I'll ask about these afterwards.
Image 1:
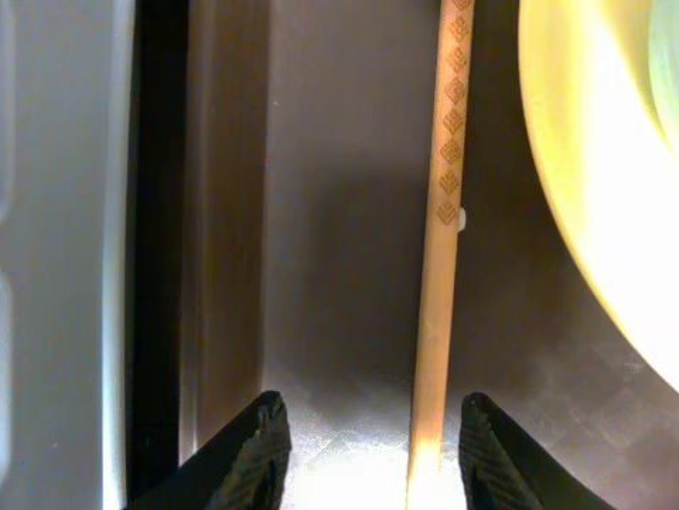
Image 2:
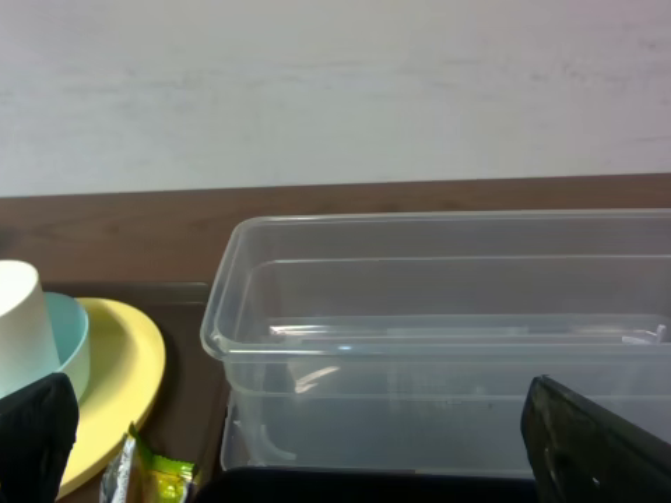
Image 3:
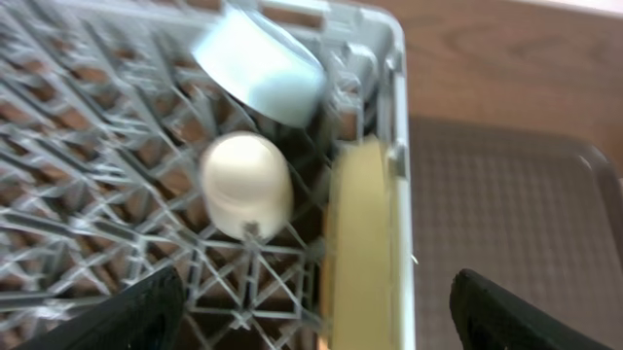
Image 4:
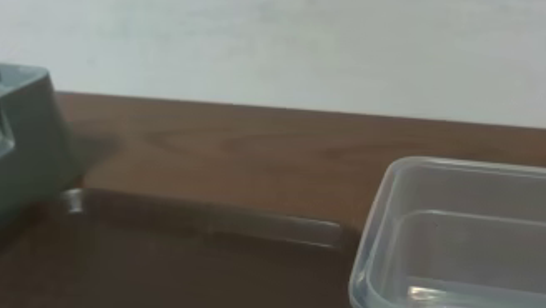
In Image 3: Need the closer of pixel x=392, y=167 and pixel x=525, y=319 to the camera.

Pixel x=525, y=319.

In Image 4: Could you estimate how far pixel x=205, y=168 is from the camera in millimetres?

534 millimeters.

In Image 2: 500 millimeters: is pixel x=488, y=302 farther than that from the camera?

Nope.

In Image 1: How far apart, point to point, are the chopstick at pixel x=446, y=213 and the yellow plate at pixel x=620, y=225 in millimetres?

37 millimeters.

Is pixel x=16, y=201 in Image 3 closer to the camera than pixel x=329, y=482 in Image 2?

Nope.

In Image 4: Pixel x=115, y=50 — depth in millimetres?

697 millimeters.

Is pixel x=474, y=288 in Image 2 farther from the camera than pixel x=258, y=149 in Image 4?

Nope.

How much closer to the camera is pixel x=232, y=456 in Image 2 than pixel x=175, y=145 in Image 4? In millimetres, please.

328 millimeters.

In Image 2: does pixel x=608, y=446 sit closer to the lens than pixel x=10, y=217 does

Yep.

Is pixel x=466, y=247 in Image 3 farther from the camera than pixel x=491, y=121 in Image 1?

Yep.

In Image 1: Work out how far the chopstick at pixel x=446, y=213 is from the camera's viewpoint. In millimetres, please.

106 millimeters.

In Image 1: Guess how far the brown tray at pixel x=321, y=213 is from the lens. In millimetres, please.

113 millimeters.

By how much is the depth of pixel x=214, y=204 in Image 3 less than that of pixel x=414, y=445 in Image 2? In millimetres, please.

42 millimeters.

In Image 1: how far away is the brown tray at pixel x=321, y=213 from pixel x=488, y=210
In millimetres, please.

40 millimeters.

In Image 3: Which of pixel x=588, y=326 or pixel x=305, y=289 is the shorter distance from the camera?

Pixel x=305, y=289.

